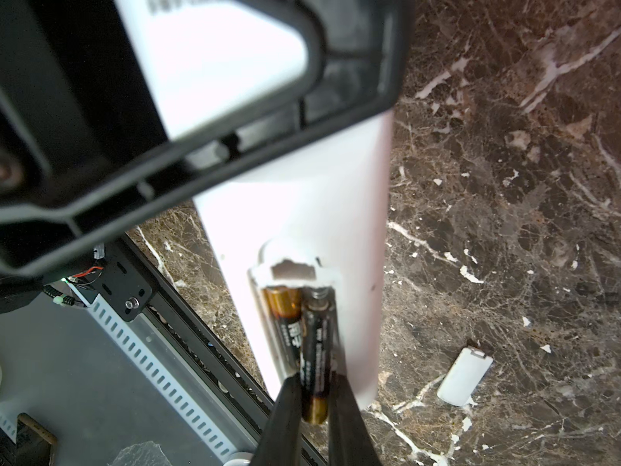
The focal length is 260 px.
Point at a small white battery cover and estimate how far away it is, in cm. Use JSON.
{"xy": [472, 364], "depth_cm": 22.9}
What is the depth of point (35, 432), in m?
0.424
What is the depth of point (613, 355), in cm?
20.8
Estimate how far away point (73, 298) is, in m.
0.347
